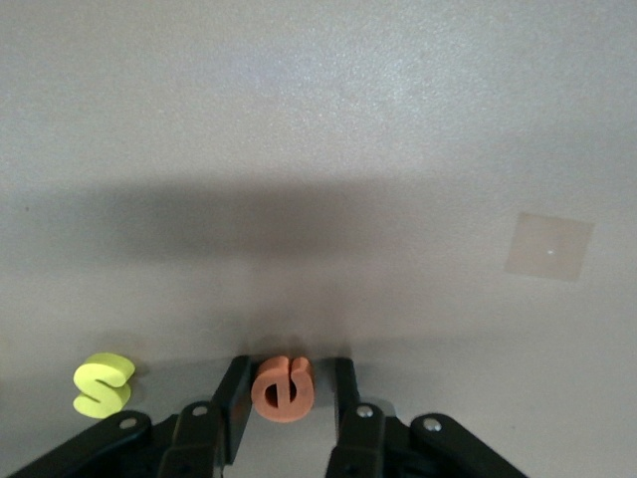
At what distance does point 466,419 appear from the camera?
16.4cm

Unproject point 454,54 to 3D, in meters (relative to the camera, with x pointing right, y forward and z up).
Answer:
(0.046, 0.133, 0.065)

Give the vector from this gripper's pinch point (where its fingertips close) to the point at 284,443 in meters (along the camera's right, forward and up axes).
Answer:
(-0.005, 0.002, -0.028)

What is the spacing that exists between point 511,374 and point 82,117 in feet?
0.636

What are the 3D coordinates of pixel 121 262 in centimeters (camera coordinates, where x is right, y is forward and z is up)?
(-7.6, 14.7, -0.8)

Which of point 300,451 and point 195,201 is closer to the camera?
point 195,201

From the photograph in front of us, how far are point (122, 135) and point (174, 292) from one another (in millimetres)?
61

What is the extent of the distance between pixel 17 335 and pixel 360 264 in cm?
14.0

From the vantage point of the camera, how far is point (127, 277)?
148 millimetres

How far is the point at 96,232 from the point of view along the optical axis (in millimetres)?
144

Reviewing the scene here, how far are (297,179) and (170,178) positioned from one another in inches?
1.82

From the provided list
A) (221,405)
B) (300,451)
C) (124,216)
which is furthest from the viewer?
(300,451)

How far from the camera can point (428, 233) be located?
0.146 meters

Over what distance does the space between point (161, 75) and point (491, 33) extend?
0.115m

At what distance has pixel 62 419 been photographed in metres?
0.162

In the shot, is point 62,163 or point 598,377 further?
point 598,377

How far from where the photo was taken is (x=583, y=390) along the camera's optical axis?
0.530ft

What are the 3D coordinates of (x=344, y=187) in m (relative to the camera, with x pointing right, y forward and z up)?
(0.009, 0.142, 0.019)

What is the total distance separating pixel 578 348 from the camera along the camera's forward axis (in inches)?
6.19

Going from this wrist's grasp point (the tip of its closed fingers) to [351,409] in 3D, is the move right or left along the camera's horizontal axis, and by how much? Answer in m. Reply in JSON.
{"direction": "right", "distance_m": 0.020}

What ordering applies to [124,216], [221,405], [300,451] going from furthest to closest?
[300,451] > [124,216] > [221,405]

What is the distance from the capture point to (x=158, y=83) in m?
0.133

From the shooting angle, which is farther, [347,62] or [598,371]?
[598,371]

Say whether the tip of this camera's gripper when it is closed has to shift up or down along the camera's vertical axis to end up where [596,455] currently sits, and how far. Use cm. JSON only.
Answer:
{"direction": "down", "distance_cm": 3.5}

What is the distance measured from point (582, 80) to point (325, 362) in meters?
0.142

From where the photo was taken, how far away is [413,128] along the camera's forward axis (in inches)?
5.43

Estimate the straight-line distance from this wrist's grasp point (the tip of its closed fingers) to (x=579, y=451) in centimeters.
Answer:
12.9
